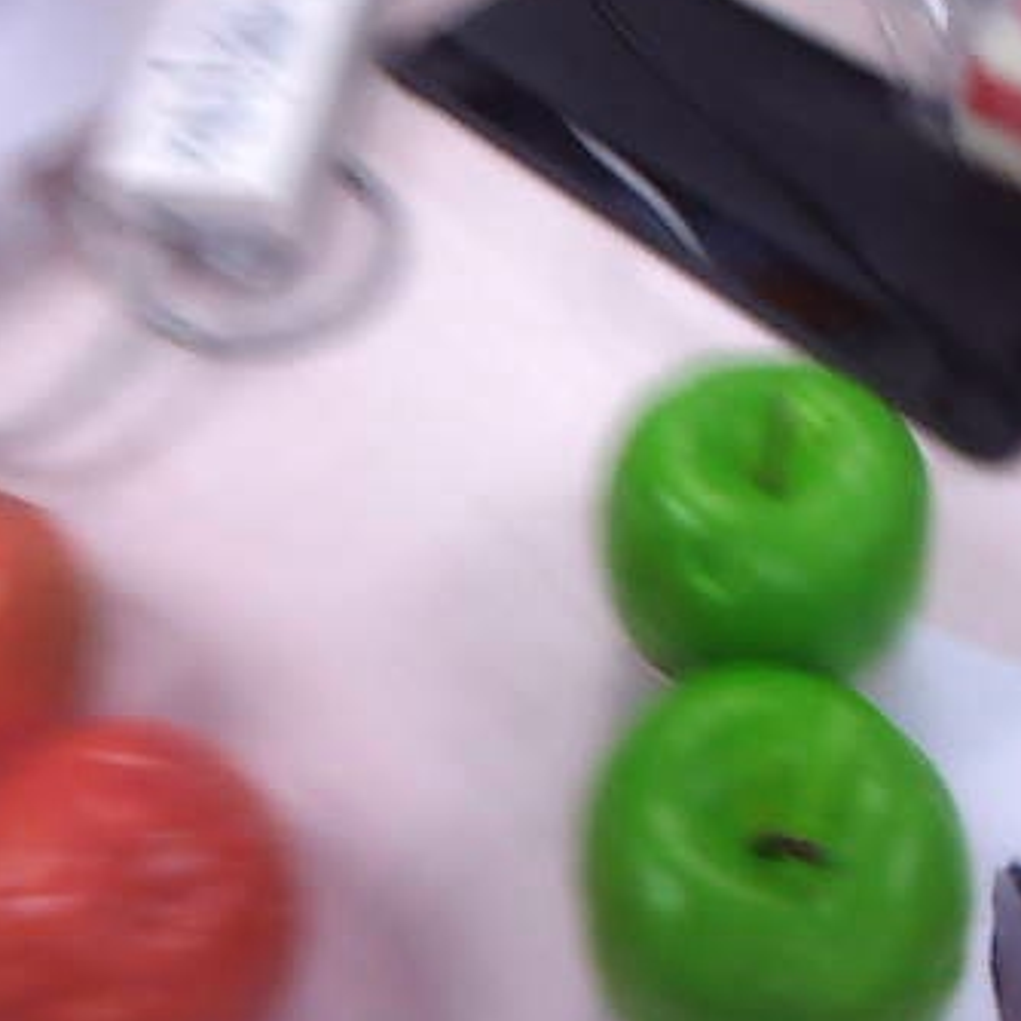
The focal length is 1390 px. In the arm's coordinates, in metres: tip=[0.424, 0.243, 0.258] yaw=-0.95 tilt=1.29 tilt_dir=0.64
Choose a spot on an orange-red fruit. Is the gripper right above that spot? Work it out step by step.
Orange-red fruit: at (111, 903)
Where the gripper would land: below the picture
Offset right in the picture: about -0.089 m
Offset up in the picture: about 0.058 m
Picture right, in the arm's axes = (cos(yaw), sin(yaw)) = (cos(-0.95), sin(-0.95)) = (0.582, -0.813)
Picture up, in the arm's axes = (-sin(yaw), cos(yaw)) = (0.813, 0.582)
Move = offset right * picture right + offset up * picture up = -0.089 * (0.582, -0.813) + 0.058 * (0.813, 0.582) = (-0.005, 0.106) m
New position = tip + move = (0.424, 0.243) + (-0.005, 0.106) = (0.419, 0.349) m
Length of the move = sqrt((-0.005)^2 + 0.106^2) = 0.106 m
Lined up (within 0.02 m)? 0.106 >= 0.02, so no
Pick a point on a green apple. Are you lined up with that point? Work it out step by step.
Green apple: at (777, 869)
Where the gripper would land: below the picture
Offset right in the picture: about 0.033 m
Offset up in the picture: about 0.064 m
Picture right, in the arm's axes = (cos(yaw), sin(yaw)) = (cos(-0.95), sin(-0.95)) = (0.582, -0.813)
Picture up, in the arm's axes = (-sin(yaw), cos(yaw)) = (0.813, 0.582)
Move = offset right * picture right + offset up * picture up = 0.033 * (0.582, -0.813) + 0.064 * (0.813, 0.582) = (0.071, 0.010) m
New position = tip + move = (0.424, 0.243) + (0.071, 0.010) = (0.495, 0.253) m
Length of the move = sqrt(0.071^2 + 0.010^2) = 0.072 m
Lined up (within 0.02 m)? 0.072 >= 0.02, so no
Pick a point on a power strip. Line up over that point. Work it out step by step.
Power strip: at (243, 29)
Where the gripper would land: below the picture
Offset right in the picture: about -0.119 m
Offset up in the picture: about 0.343 m
Picture right, in the arm's axes = (cos(yaw), sin(yaw)) = (cos(-0.95), sin(-0.95)) = (0.582, -0.813)
Picture up, in the arm's axes = (-sin(yaw), cos(yaw)) = (0.813, 0.582)
Move = offset right * picture right + offset up * picture up = -0.119 * (0.582, -0.813) + 0.343 * (0.813, 0.582) = (0.210, 0.296) m
New position = tip + move = (0.424, 0.243) + (0.210, 0.296) = (0.634, 0.539) m
Length of the move = sqrt(0.210^2 + 0.296^2) = 0.363 m
Already lined up (within 0.02 m)? 0.363 >= 0.02, so no
